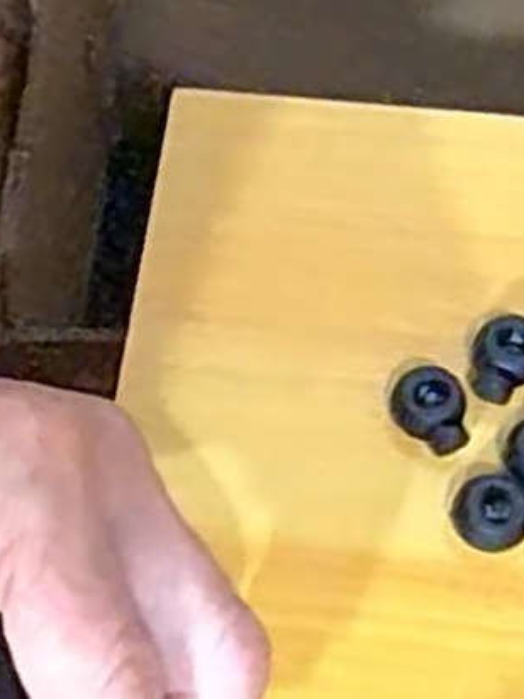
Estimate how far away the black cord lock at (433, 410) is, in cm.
32.0
